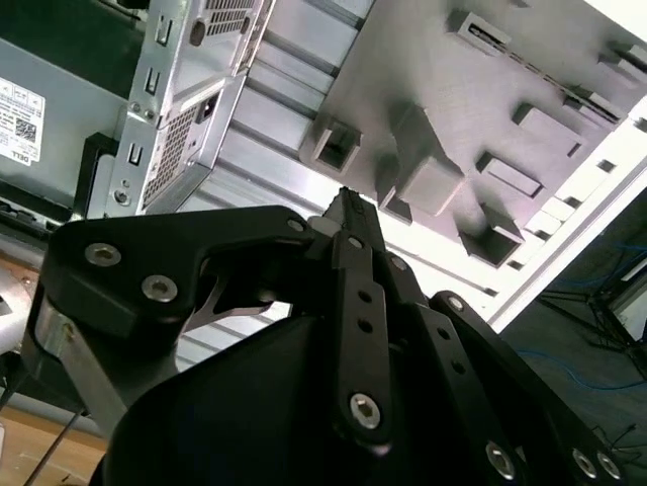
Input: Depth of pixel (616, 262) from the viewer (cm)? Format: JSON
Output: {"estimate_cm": 128.5}
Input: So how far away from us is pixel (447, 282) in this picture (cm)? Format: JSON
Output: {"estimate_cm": 42.0}
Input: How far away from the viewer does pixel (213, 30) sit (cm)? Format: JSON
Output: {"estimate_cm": 19.4}
